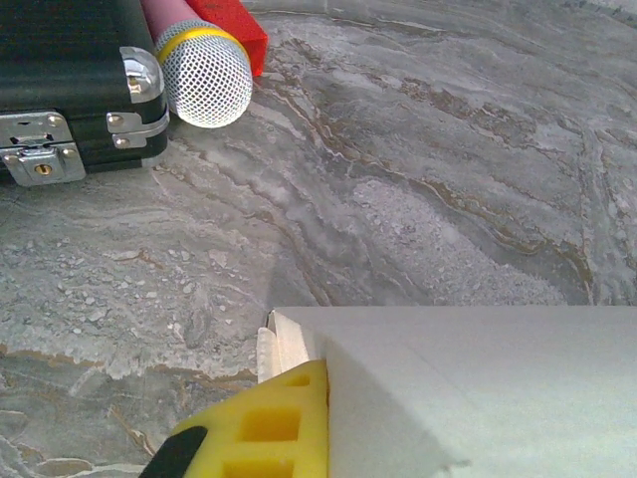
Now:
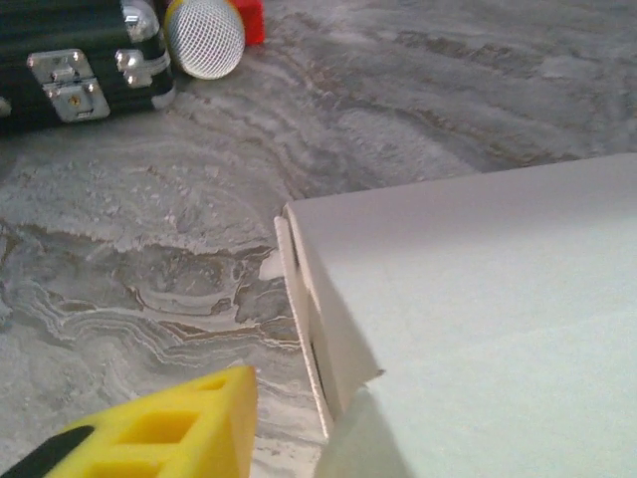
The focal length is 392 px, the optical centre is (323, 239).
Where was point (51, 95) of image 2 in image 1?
[7, 159]
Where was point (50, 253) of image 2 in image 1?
[16, 386]
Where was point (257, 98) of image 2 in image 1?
[261, 155]
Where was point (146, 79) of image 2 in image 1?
[140, 141]
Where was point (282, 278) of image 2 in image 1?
hidden
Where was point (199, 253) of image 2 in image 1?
[216, 377]
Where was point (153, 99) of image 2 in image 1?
[143, 160]
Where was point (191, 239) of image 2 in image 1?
[204, 357]
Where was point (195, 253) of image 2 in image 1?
[211, 377]
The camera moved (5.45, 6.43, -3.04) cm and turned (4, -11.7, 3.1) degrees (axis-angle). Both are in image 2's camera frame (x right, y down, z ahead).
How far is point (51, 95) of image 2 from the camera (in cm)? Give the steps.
In image 1: (7, 159)
Lens distortion: small
With the camera's turn undone = (7, 159) rotated by (-4, 11.7, -3.1) degrees = (121, 208)
Disparity in y = 208 - 95 = 113 px
Pixels from centre = 208 - 239 = -31 px
Depth = (focal length * move down - pixels from centre * move ahead) / disparity = (392 * 6.43 - (-31) * (-3.04)) / 113 = (2520.56 - 94.24) / 113 = 2426.32 / 113 = 21.5 cm
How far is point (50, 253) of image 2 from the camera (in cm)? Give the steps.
In image 1: (16, 386)
Lens distortion: small
With the camera's turn undone = (16, 386) rotated by (-4, 11.7, -3.1) degrees = (130, 411)
Disparity in y = 411 - 253 = 158 px
Pixels from centre = 411 - 239 = 172 px
Depth = (focal length * move down - pixels from centre * move ahead) / disparity = (392 * 6.43 - 172 * (-3.04)) / 158 = (2520.56 - (-522.88)) / 158 = 3043.44 / 158 = 19.3 cm
